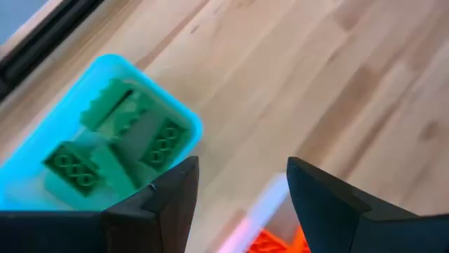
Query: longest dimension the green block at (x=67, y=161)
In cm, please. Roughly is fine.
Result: It measures roughly 6 cm.
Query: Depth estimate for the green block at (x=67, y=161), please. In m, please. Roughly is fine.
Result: Looks like 0.26 m.
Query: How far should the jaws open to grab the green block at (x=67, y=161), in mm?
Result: It's about 36 mm across.
